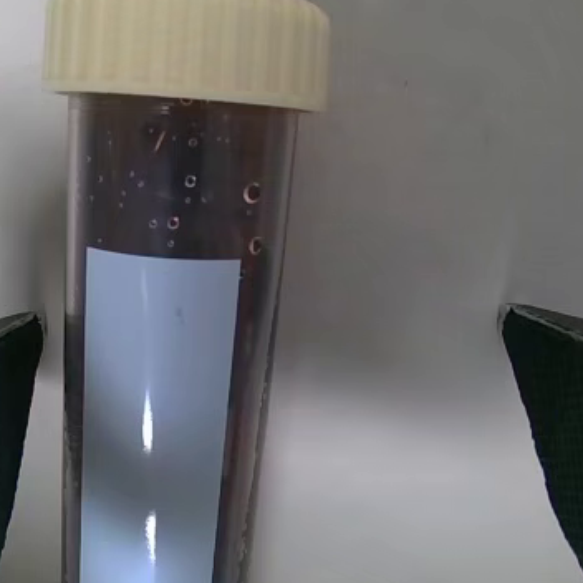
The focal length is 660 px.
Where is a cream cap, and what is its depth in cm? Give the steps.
Location: (123, 35)
Edges: (47, 29), (326, 50)
Apparent size = √((326 − 47)² + (50 − 29)²) = 280 px
True size ≈ 3.2 cm
Distance = focal length × true size / apparent size = 660 × 3.2 / 280 = 7.5 cm
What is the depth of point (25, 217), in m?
0.10
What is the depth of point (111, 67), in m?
0.07
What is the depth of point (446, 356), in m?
0.10
